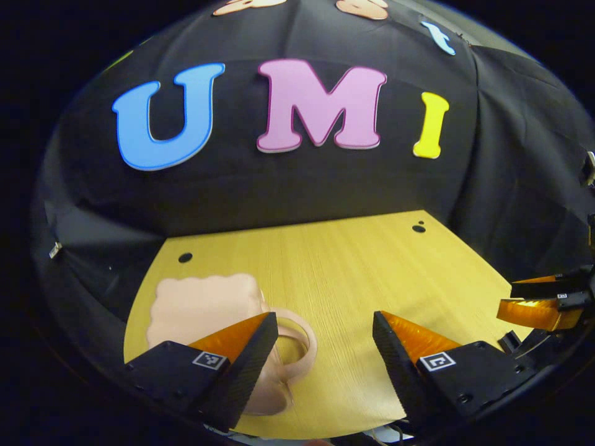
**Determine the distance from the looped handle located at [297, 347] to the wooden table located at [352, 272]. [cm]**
About 25.5 centimeters, straight-line.

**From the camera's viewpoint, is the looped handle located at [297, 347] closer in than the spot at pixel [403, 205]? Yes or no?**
Yes

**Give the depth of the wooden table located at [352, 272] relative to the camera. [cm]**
Roughly 47.4 centimeters from the viewpoint.

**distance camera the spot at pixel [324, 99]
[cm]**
Maybe 44.4 centimeters.

